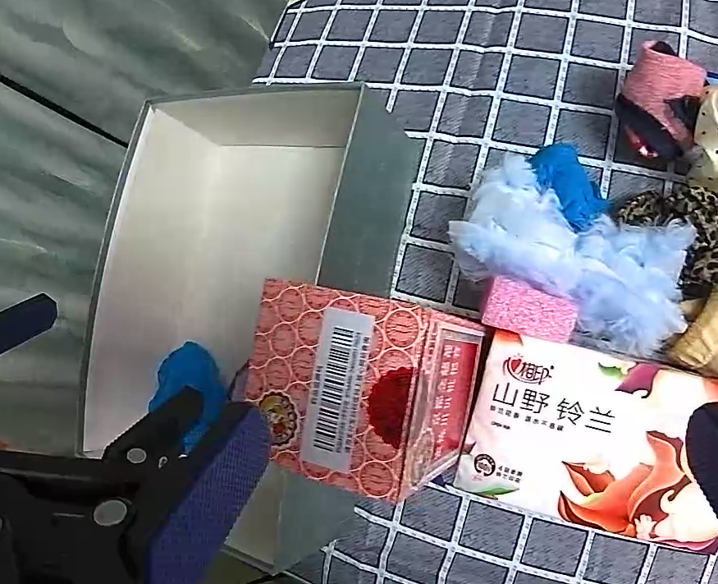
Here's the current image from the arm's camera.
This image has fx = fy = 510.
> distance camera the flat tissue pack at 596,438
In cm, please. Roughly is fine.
22cm
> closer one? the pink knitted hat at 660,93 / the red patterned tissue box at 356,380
The red patterned tissue box
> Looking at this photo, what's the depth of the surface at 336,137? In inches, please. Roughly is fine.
14in
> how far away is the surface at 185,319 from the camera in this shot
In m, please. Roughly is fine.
0.43m
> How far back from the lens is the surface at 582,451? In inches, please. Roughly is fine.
9in
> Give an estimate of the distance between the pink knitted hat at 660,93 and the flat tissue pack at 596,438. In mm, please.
199mm
